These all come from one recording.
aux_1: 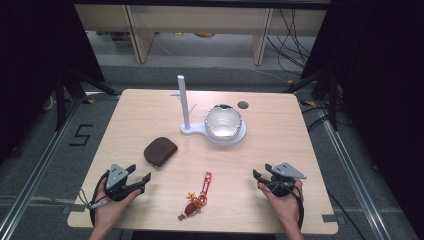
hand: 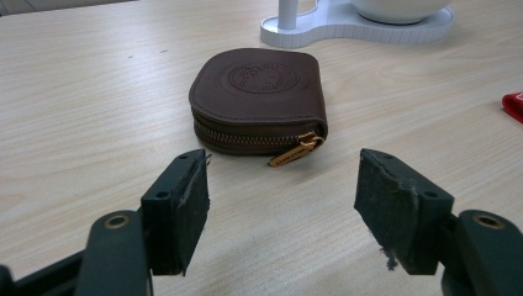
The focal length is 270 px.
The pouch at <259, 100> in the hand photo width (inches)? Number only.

3.2

